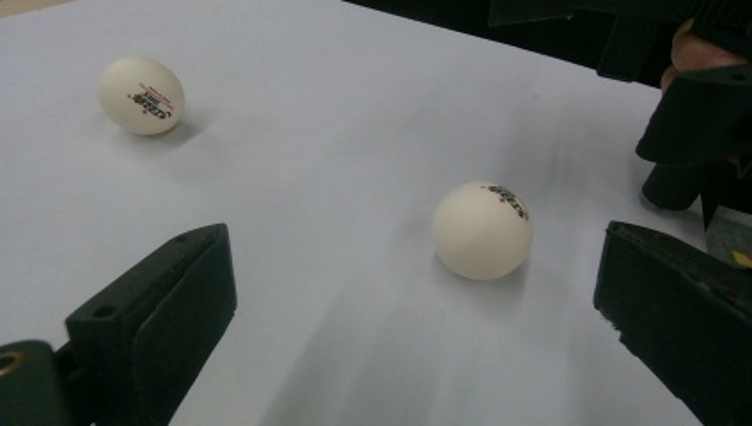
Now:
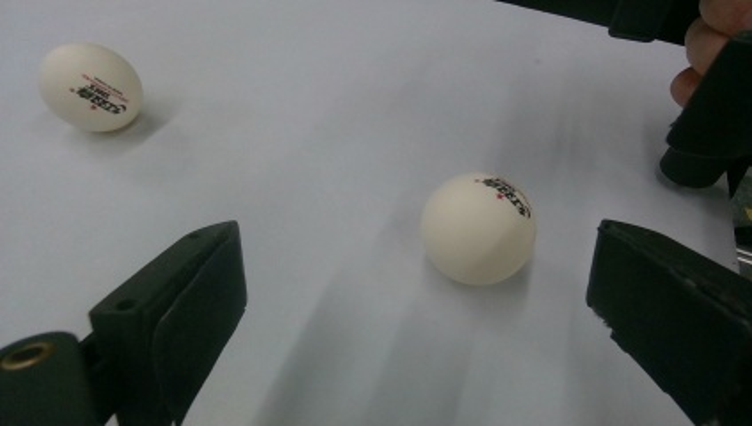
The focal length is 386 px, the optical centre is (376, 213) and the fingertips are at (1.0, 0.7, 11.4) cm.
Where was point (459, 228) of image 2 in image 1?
[466, 226]
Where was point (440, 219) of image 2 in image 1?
[449, 219]
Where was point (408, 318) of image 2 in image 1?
[417, 308]
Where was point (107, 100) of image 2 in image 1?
[156, 106]
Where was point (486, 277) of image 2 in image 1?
[488, 272]
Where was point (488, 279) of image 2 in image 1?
[490, 274]
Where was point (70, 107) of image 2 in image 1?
[123, 110]
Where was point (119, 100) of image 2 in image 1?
[167, 107]
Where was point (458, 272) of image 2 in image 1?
[463, 267]
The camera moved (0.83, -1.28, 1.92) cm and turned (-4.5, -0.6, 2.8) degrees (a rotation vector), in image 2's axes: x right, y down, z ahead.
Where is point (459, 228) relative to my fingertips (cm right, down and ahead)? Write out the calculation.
Match in image 1: (466, 226)
Lens distortion: small
Corrected for the turn = (466, 226) rotated by (4.5, 0.6, -2.8) degrees = (470, 191)
Parallax in y = 191 - 228 = -37 px
Pixels from centre = 191 - 213 = -22 px
Depth = (focal length · move down - pixels from centre · move ahead) / parallax = (386 · (-1.28) - (-22) · 1.92) / (-37) = (-494.08 - (-42.24)) / (-37) = -451.84 / (-37) = 12.2 cm
Right of the camera = (x - centre x) · depth / focal length = (459 - 376) · 12.2 / 386 = 2.6 cm
Down from the camera = (y - centre y) · depth / focal length = (228 - 213) · 12.2 / 386 = 0.5 cm
From the fingertips = (right, down, depth) - fingertips = (2.6, 0.5, 12.2) - (1.0, 0.7, 11.4) = (1.6, -0.2, 0.8) cm
Would closing now pinch that exact spot? maybe
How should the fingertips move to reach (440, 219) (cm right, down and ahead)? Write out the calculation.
Match in image 1: (449, 219)
Lens distortion: small
Corrected for the turn = (449, 219) rotated by (4.5, 0.6, -2.8) degrees = (453, 185)
Parallax in y = 185 - 219 = -34 px
Pixels from centre = 185 - 213 = -28 px
Depth = (focal length · move down - pixels from centre · move ahead) / parallax = (386 · (-1.28) - (-28) · 1.92) / (-34) = (-494.08 - (-53.76)) / (-34) = -440.32 / (-34) = 13.0 cm
Right of the camera = (x - centre x) · depth / focal length = (440 - 376) · 13.0 / 386 = 2.2 cm
Down from the camera = (y - centre y) · depth / focal length = (219 - 213) · 13.0 / 386 = 0.2 cm
From the fingertips = (right, down, depth) - fingertips = (2.2, 0.2, 13.0) - (1.0, 0.7, 11.4) = (1.2, -0.5, 1.6) cm
Would closing now pinch that exact spot? no
